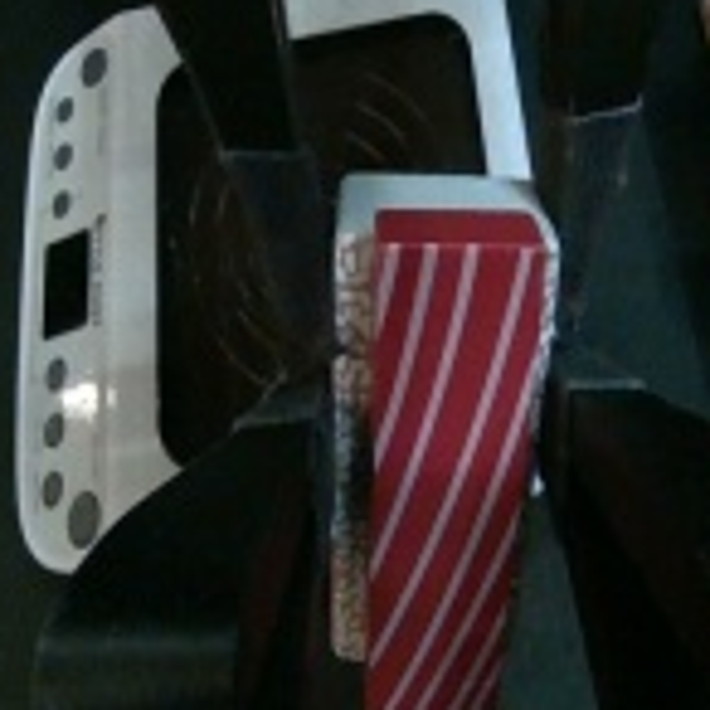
Query: From this vantage point, how far off is the point at column 177, row 260? Measure in centimeters. Answer in JSON.
Result: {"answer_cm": 27.7}
Query: Need to know the nearer one: the point at column 240, row 610 or the point at column 600, row 440. Answer in JSON.
Result: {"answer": "point at column 240, row 610"}
Query: Report the depth difference of the point at column 133, row 269 with respect to the point at column 692, row 527. Measure in centimeters. Answer in JSON.
Result: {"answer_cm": 19.3}
